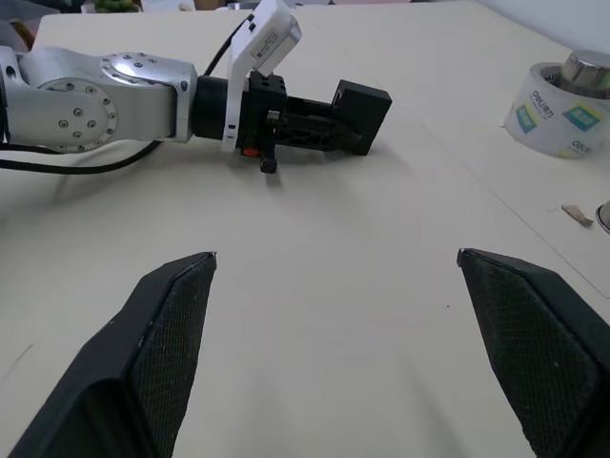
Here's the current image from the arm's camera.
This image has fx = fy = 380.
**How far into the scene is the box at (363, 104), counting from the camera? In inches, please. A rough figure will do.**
about 12 in

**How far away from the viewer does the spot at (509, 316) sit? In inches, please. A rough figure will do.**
about 3 in

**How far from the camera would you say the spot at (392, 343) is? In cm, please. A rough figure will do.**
about 21 cm

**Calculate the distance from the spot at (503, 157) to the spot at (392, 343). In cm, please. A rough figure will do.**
about 25 cm

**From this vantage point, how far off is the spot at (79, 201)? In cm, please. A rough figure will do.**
about 27 cm

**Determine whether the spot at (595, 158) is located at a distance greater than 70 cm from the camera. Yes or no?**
no

